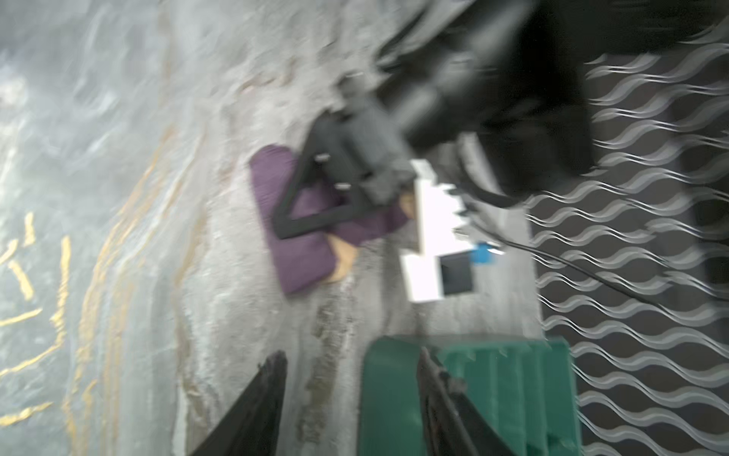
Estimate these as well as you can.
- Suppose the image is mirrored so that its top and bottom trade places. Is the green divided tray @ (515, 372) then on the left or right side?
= right
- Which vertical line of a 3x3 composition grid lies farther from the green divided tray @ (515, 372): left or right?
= left
